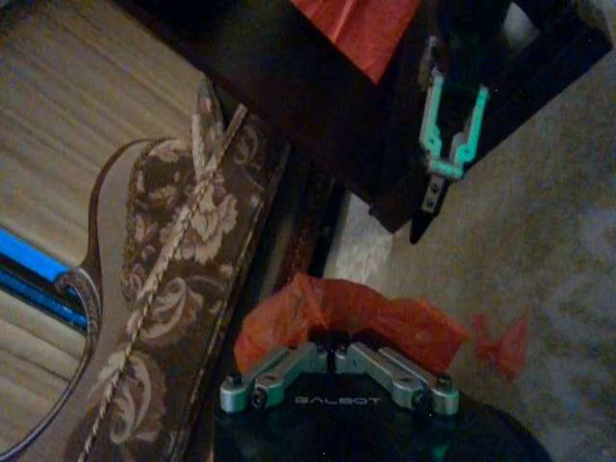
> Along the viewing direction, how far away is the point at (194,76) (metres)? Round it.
~2.91 m.
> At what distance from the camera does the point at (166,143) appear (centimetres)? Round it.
~173 cm.
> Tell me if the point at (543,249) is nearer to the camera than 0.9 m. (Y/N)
Y.
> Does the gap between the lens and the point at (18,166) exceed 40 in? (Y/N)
Y.
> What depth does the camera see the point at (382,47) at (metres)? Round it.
~0.47 m.
